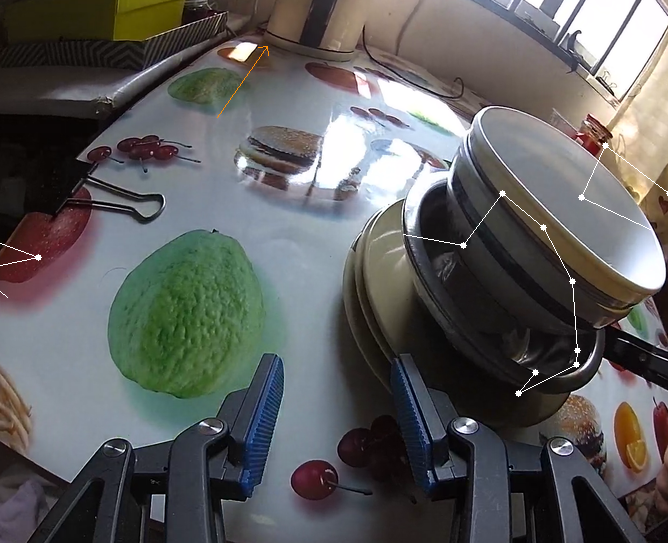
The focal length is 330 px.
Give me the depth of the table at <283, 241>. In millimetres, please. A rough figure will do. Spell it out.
One hundred eighty-five millimetres

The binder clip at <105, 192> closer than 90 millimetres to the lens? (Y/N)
N

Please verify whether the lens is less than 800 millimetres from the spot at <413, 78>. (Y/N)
Y

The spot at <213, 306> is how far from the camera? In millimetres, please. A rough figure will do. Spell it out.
One hundred forty-eight millimetres

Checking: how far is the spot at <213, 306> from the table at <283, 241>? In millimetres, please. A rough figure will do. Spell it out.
Fifty-seven millimetres

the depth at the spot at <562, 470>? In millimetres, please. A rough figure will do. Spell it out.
Fifty-three millimetres

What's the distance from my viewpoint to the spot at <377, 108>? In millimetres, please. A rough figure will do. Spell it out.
Three hundred forty-four millimetres

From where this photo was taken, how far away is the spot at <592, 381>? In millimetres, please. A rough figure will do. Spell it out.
Two hundred millimetres

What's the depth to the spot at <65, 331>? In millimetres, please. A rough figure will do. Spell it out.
One hundred thirteen millimetres

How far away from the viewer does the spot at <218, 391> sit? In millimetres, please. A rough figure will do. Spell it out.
One hundred twenty-six millimetres

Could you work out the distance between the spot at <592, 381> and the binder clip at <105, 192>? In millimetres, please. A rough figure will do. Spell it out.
Three hundred eighty-two millimetres

